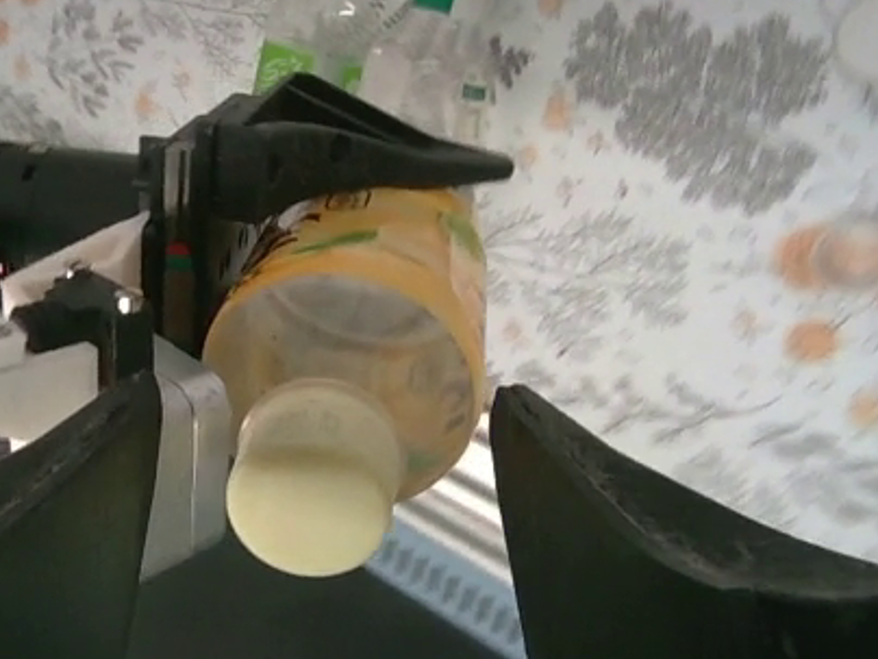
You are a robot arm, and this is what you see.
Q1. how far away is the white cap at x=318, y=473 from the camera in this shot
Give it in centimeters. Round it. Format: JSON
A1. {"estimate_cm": 15}

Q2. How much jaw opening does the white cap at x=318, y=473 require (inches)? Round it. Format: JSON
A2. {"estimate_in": 1}

